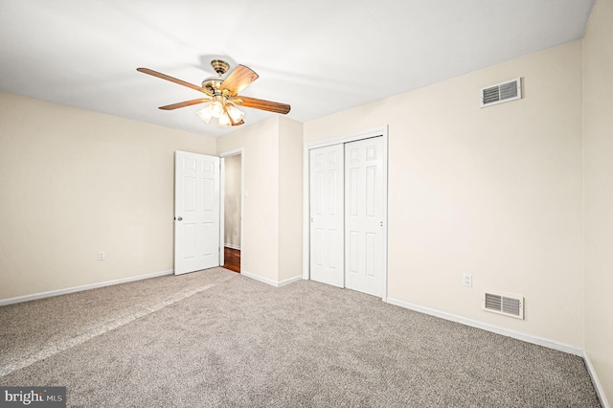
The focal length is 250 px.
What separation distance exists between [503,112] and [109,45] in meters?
3.47

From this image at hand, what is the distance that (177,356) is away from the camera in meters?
1.95

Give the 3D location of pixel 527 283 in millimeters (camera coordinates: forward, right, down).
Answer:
(2172, 1932, 700)

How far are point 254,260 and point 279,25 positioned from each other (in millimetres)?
3216

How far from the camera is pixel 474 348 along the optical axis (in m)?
2.07

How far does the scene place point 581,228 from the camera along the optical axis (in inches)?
76.6

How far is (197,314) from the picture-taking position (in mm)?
2705

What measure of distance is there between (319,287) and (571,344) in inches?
99.2

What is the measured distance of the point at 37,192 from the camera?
3137 millimetres

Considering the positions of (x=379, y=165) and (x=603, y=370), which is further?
(x=379, y=165)

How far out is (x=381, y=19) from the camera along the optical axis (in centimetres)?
176

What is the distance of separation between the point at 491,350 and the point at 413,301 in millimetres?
865

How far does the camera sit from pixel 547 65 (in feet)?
6.86

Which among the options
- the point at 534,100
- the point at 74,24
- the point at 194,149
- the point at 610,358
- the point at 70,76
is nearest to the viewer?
the point at 610,358

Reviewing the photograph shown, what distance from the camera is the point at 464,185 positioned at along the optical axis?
98.7 inches

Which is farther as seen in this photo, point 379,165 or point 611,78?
point 379,165

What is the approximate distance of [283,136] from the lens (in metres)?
3.77

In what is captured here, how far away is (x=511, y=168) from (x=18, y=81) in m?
5.04

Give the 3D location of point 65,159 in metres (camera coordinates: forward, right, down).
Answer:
(3.33, -3.23, -0.60)

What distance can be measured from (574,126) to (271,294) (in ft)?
11.3

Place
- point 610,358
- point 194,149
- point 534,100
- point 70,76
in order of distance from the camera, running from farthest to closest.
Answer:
point 194,149 → point 70,76 → point 534,100 → point 610,358

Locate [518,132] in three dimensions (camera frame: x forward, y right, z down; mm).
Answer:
(2209, 1888, -635)

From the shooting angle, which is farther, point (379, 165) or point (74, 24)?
point (379, 165)
